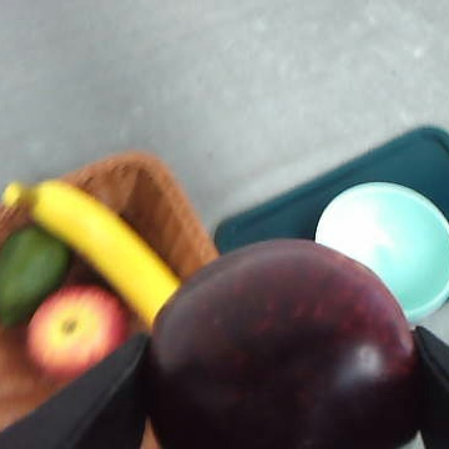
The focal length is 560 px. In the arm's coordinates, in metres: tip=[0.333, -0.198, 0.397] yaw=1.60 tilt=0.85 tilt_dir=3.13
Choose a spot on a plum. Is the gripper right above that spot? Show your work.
Plum: pixel (283, 373)
Where the gripper would land: (288, 346)
Offset right in the picture ≈ -0.002 m
Offset up in the picture ≈ -0.011 m
Picture right, in the arm's axes = (cos(yaw), sin(yaw)) = (cos(1.60), sin(1.60)) = (-0.029, 1.000)
Picture up, in the arm's axes = (-sin(yaw), cos(yaw)) = (-1.000, -0.029)
Move = offset right × picture right + offset up × picture up = -0.002 × (-0.029, 1.000) + (-0.011) × (-1.000, -0.029) = (0.011, -0.002) m
Goal = tip + move = (0.333, -0.198) + (0.011, -0.002) = (0.344, -0.200) m
Length of the move = √(0.011² + (-0.002)²) = 0.011 m
Lined up (within 0.02 m)? 0.011 < 0.02, so yes
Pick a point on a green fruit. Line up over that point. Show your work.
Green fruit: pixel (25, 272)
Where the gripper would land: (288, 346)
Offset right in the picture ≈ -0.188 m
Offset up in the picture ≈ 0.135 m
Picture right, in the arm's axes = (cos(yaw), sin(yaw)) = (cos(1.60), sin(1.60)) = (-0.029, 1.000)
Picture up, in the arm's axes = (-sin(yaw), cos(yaw)) = (-1.000, -0.029)
Move = offset right × picture right + offset up × picture up = -0.188 × (-0.029, 1.000) + 0.135 × (-1.000, -0.029) = (-0.130, -0.192) m
Goal = tip + move = (0.333, -0.198) + (-0.130, -0.192) = (0.203, -0.390) m
Length of the move = √((-0.130)² + (-0.192)²) = 0.232 m
Lined up to begin with (within 0.02 m)? 0.232 ≥ 0.02, so no
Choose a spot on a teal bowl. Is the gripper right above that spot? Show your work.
Teal bowl: pixel (388, 241)
Where the gripper would land: (288, 346)
Offset right in the picture ≈ 0.111 m
Offset up in the picture ≈ 0.193 m
Picture right, in the arm's axes = (cos(yaw), sin(yaw)) = (cos(1.60), sin(1.60)) = (-0.029, 1.000)
Picture up, in the arm's axes = (-sin(yaw), cos(yaw)) = (-1.000, -0.029)
Move = offset right × picture right + offset up × picture up = 0.111 × (-0.029, 1.000) + 0.193 × (-1.000, -0.029) = (-0.196, 0.105) m
Goal = tip + move = (0.333, -0.198) + (-0.196, 0.105) = (0.137, -0.093) m
Length of the move = √((-0.196)² + 0.105²) = 0.222 m
Lined up (within 0.02 m)? 0.222 ≥ 0.02, so no
